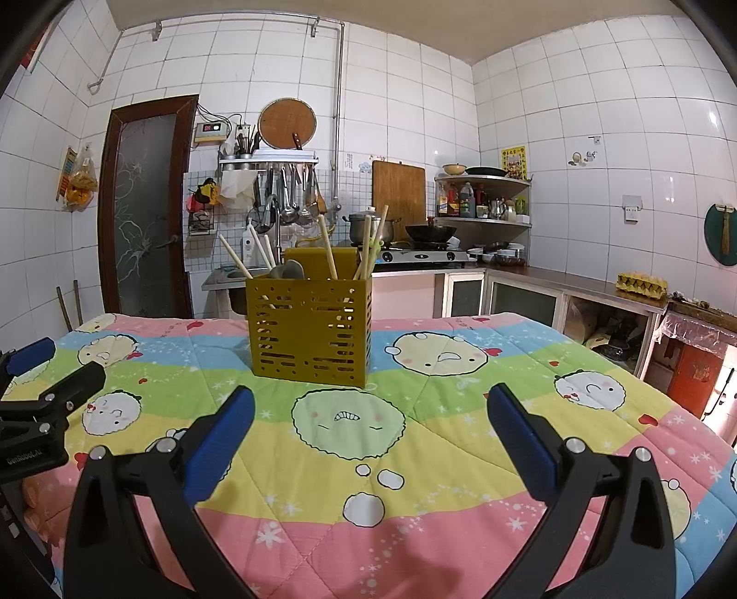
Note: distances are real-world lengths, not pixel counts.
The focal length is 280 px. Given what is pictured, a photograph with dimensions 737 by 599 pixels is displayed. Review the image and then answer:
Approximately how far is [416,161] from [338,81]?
0.843m

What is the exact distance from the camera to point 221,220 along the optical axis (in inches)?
57.51

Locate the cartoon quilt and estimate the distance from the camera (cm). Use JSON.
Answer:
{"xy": [415, 438], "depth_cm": 23.8}

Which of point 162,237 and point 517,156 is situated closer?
point 162,237

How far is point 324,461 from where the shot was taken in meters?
0.208

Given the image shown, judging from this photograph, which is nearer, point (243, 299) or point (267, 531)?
point (267, 531)

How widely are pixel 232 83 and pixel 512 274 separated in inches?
82.19

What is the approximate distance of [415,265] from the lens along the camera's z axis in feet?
4.887

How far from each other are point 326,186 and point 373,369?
61.36 inches

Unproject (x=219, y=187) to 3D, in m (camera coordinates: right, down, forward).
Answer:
(-0.797, -0.614, 1.276)

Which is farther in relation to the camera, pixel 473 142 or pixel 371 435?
pixel 473 142

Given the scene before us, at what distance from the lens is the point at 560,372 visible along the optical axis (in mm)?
311

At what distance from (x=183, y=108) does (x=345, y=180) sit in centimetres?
121.7

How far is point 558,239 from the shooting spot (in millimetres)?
1645

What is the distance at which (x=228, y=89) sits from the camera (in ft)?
4.088

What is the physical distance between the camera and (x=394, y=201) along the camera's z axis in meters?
1.887

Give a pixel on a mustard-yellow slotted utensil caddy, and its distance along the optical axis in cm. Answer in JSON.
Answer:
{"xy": [310, 332], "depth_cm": 33.1}

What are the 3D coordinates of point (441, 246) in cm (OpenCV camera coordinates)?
(43.9, -33.7, 166.0)

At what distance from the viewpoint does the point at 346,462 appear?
20.9 centimetres
